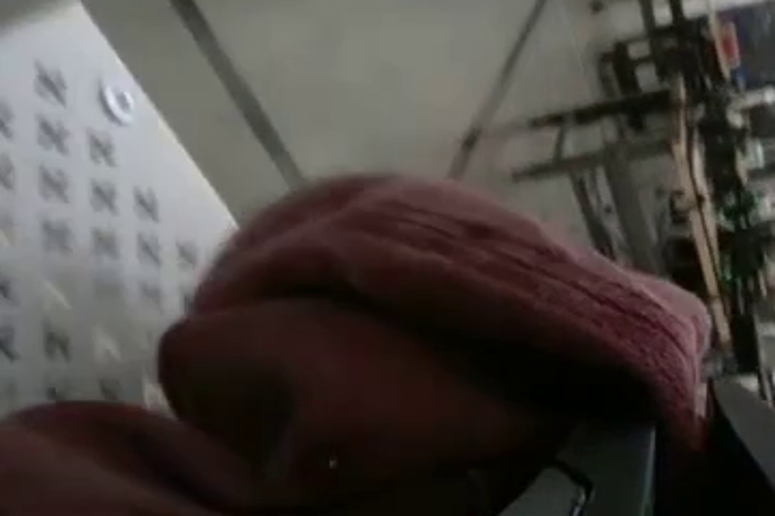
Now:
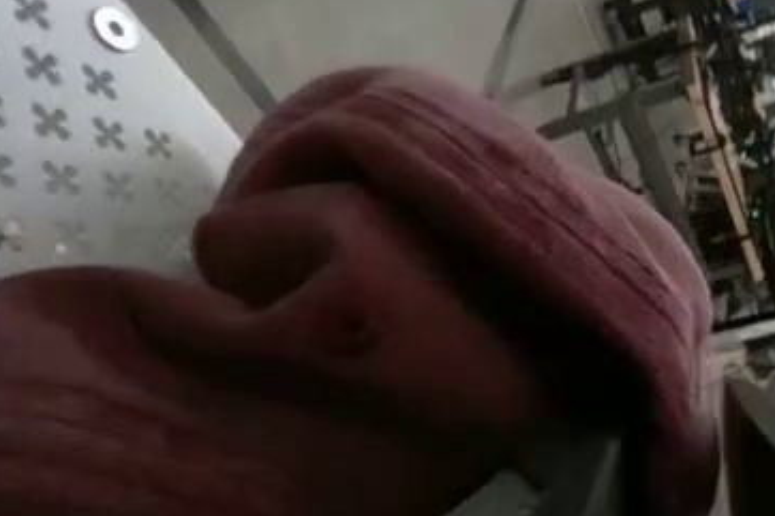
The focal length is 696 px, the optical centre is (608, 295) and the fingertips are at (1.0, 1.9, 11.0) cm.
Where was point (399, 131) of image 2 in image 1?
[384, 235]
